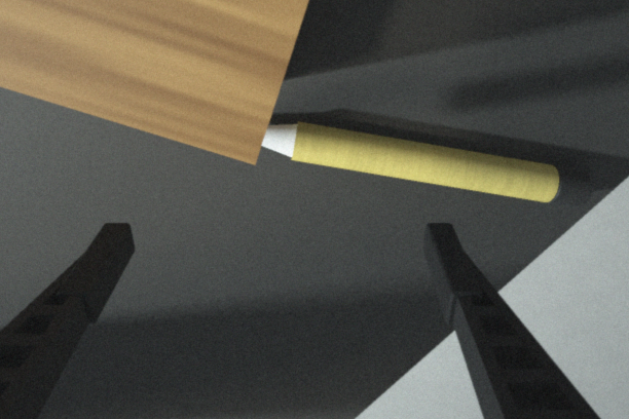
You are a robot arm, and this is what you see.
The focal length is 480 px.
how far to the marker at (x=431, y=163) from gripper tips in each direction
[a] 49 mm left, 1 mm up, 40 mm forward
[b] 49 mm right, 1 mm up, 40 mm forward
b
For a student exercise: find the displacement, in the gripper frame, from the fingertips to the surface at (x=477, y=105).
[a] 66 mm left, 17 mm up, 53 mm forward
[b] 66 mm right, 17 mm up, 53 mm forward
b
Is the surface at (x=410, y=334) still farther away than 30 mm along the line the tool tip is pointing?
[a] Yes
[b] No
a
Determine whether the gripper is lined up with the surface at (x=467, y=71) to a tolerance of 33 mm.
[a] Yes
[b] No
b
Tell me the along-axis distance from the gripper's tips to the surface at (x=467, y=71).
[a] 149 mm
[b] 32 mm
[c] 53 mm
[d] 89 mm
c
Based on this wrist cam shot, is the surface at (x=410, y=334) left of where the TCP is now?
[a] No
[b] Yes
a
